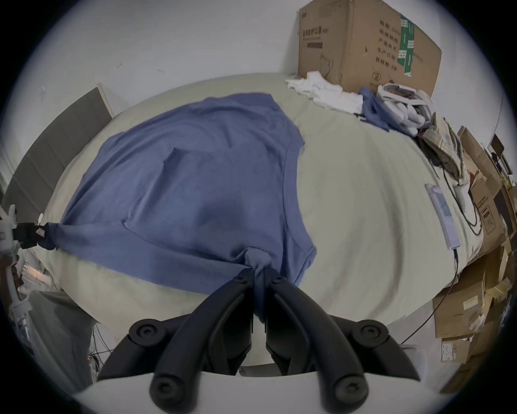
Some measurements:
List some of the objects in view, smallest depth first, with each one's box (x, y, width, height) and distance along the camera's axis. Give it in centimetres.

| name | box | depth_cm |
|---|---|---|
| blue cloth | [46, 93, 270, 201] | 17.4 |
| white cloth | [286, 71, 77, 43] | 34.4 |

